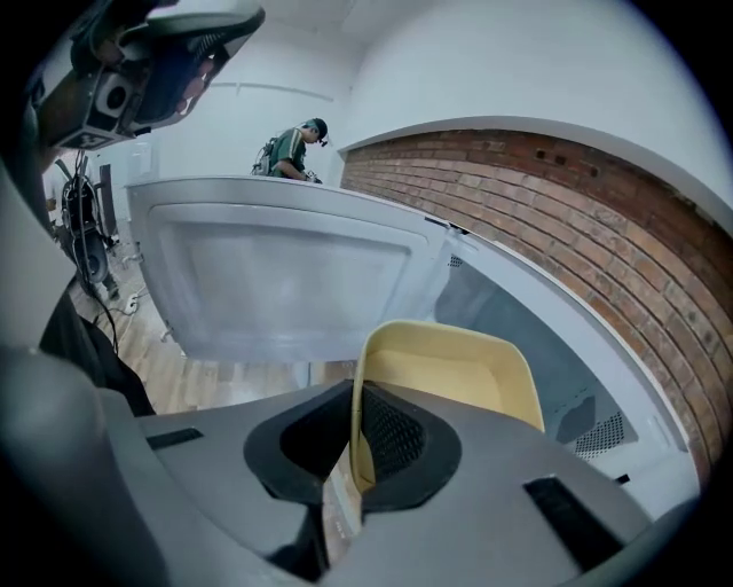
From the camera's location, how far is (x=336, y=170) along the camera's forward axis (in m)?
2.110

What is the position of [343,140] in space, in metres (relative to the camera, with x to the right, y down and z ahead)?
(-0.276, -1.924, 1.749)

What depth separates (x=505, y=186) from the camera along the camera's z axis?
0.492 m

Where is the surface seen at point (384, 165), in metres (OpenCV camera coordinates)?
(0.158, -1.062, 1.241)

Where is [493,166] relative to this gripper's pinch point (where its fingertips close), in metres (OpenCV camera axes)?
(0.530, -0.574, 0.413)

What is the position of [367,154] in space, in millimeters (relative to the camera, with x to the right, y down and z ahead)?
(20, -1433, 1497)

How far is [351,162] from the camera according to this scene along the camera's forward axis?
189.7 cm

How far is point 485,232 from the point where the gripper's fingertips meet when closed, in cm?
75.8

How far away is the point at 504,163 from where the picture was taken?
47.4 centimetres

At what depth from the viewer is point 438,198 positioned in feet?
2.633

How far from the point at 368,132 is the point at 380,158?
0.264 metres

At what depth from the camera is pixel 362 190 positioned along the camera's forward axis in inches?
62.69

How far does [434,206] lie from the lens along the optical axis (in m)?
0.828

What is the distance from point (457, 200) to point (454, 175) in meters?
0.135

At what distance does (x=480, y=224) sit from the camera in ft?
2.014

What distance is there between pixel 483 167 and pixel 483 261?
724mm

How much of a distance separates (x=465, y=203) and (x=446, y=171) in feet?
0.775

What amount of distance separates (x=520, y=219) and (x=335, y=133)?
2503mm

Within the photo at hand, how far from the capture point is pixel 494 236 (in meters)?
0.565

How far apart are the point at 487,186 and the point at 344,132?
2.116 m
